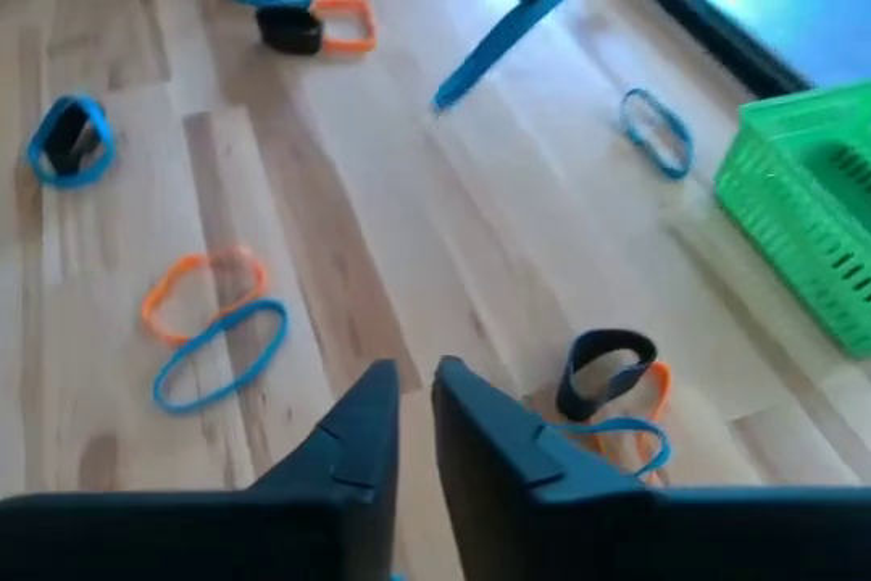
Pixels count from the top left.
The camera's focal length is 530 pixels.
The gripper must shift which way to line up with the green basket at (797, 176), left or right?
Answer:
Right.
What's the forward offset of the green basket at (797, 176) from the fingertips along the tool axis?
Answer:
About 17.6cm.
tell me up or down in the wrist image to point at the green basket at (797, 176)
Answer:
Up.
